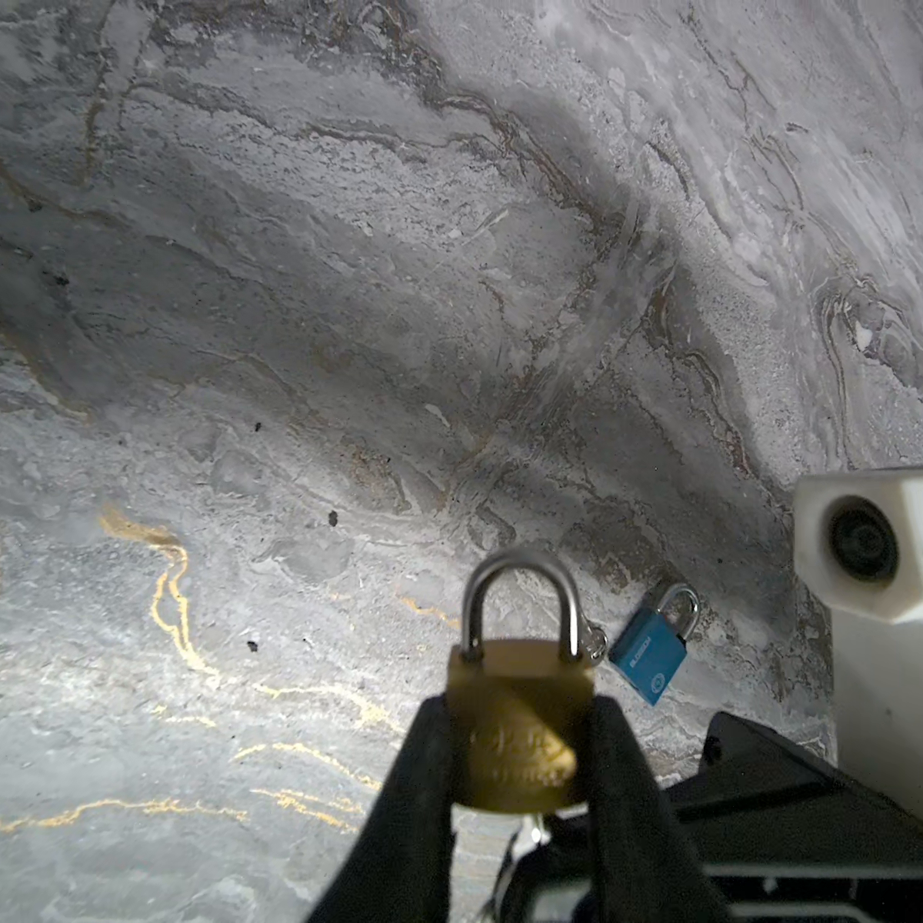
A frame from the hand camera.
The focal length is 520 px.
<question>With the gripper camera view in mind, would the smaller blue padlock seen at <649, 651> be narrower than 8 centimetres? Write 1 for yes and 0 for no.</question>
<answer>1</answer>
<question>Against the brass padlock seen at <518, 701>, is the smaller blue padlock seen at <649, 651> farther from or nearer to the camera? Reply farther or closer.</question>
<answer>Farther</answer>
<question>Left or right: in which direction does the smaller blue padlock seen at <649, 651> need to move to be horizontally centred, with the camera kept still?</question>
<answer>Left</answer>
